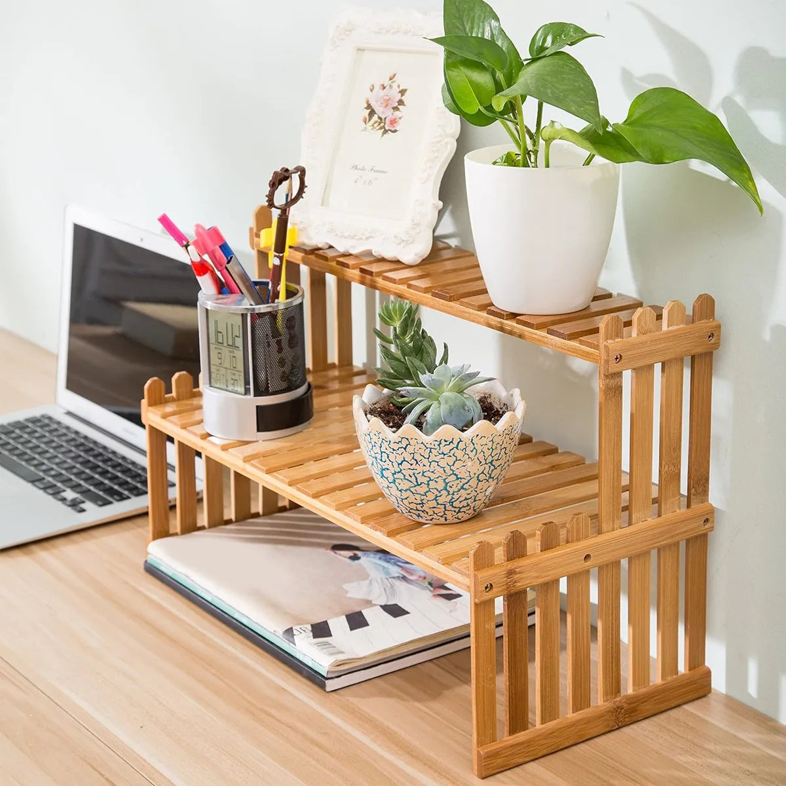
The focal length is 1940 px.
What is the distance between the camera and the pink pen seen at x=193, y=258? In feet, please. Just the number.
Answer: 4.3
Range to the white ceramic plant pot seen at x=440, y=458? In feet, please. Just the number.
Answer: 3.8
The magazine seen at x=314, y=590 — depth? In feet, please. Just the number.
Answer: 4.3
